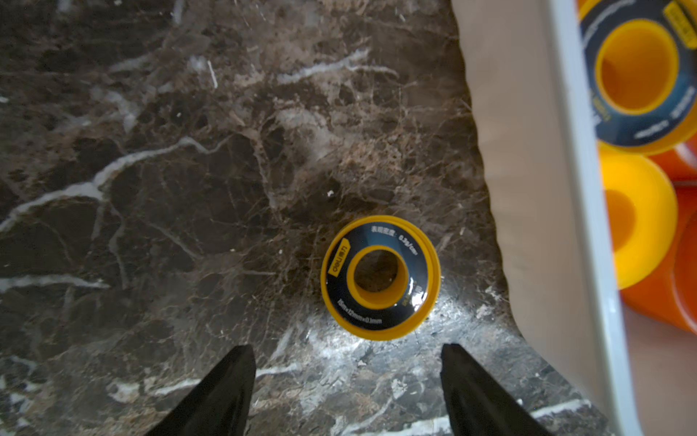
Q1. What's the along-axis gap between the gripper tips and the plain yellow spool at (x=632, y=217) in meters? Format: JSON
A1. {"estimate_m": 0.034}

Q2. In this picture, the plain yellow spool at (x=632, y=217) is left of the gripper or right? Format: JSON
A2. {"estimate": "right"}

